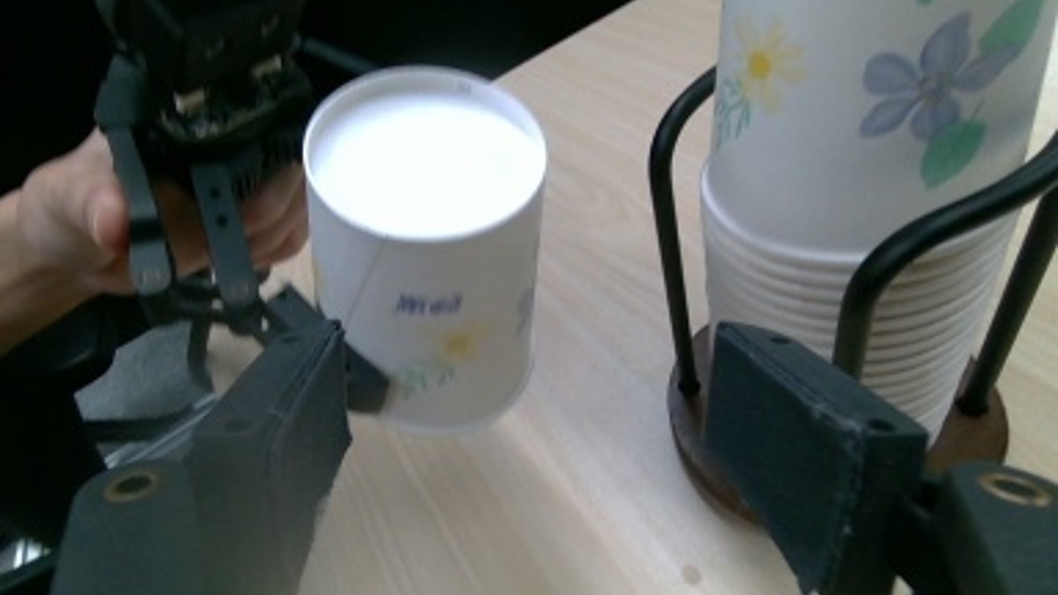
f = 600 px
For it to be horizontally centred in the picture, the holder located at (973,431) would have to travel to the left.
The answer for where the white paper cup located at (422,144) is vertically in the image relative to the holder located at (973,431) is up.
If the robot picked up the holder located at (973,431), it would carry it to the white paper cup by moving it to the left in the frame.
